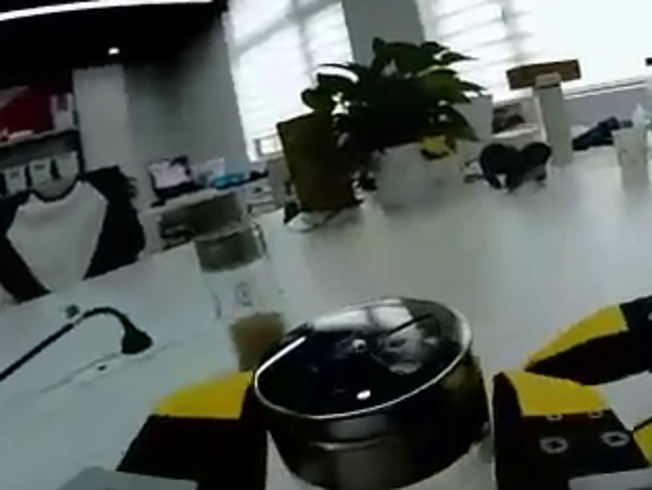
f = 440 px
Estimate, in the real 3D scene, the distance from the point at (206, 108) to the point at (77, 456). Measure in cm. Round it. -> Straight line: 485 centimetres.
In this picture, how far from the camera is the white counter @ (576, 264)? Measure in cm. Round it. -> Estimated at 38 centimetres.
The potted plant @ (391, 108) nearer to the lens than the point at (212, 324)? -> nope
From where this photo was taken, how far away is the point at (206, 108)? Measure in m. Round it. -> The depth is 4.65 metres.
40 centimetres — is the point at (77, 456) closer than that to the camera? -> yep
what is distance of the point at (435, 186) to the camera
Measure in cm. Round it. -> About 86 centimetres.
